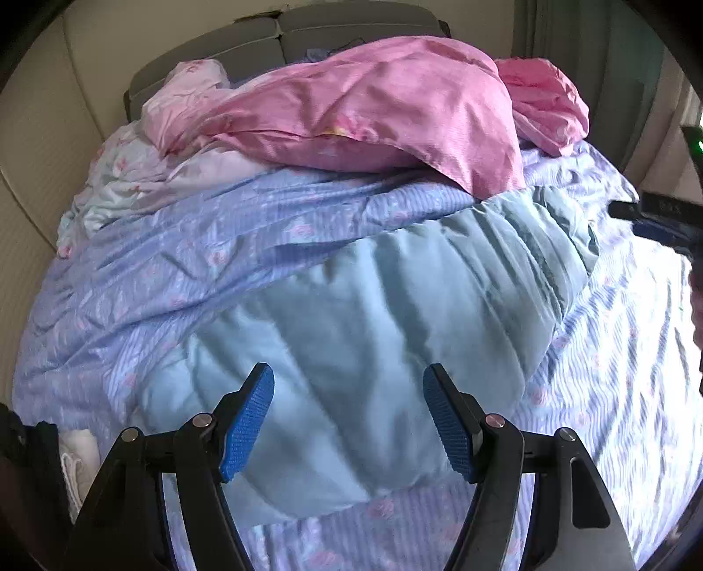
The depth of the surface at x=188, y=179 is 32.9 centimeters.
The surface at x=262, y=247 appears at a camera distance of 26.0 centimeters.
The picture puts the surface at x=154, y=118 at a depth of 42.3 centimeters.
